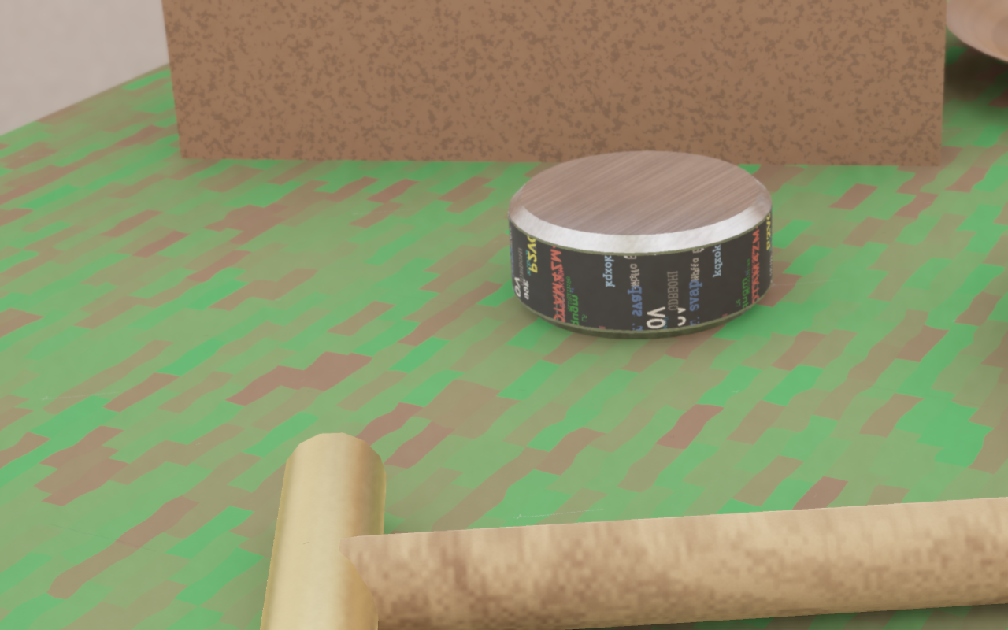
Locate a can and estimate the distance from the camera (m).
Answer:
[641,244], 0.595 m

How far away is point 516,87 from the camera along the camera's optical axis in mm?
753

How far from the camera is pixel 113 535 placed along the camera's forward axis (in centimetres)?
51.6

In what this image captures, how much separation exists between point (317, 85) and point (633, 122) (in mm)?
125

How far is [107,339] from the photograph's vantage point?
63.2 centimetres

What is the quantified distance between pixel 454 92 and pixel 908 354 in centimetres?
24.1

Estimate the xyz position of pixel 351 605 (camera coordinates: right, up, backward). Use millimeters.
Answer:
(-34, -65, -435)

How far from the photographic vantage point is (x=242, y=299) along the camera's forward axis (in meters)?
0.656

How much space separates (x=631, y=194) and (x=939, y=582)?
0.213 metres

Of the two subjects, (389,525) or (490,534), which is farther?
(389,525)

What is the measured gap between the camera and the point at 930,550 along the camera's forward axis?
449 millimetres

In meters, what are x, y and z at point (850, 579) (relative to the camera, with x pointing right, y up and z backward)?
(0.080, -0.061, -0.449)

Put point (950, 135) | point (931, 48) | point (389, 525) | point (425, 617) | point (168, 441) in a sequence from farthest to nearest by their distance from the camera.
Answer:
point (950, 135) → point (931, 48) → point (168, 441) → point (389, 525) → point (425, 617)

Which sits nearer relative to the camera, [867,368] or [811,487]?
[811,487]

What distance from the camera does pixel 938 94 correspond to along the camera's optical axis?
0.725m

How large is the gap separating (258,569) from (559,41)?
12.19 inches

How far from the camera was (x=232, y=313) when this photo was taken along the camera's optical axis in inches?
25.43

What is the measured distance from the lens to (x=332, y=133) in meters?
0.775
